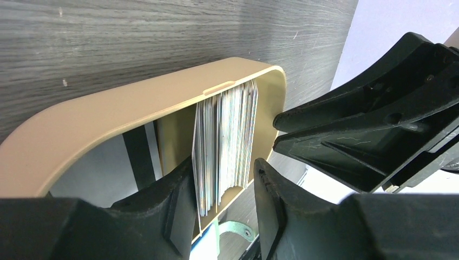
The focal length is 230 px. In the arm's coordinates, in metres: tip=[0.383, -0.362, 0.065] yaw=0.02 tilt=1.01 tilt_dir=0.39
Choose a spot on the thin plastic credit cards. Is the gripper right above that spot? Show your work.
Thin plastic credit cards: at (227, 141)
Where the gripper would land: (215, 155)
Error right in the picture ≈ 0.012 m
Error up in the picture ≈ 0.005 m
Picture right, in the arm's axes = (cos(yaw), sin(yaw)) = (cos(0.02), sin(0.02)) = (1.000, 0.020)
Picture up, in the arm's axes = (-sin(yaw), cos(yaw)) = (-0.020, 1.000)
Move = error right · picture right + error up · picture up = 0.012 · (1.000, 0.020) + 0.005 · (-0.020, 1.000) = (0.012, 0.005) m
Target = tip + move = (0.383, -0.362) + (0.012, 0.005) = (0.395, -0.357) m
Distance to move = √(0.012² + 0.005²) = 0.013 m
Lined up (within 0.02 m)? 0.013 < 0.02, so yes
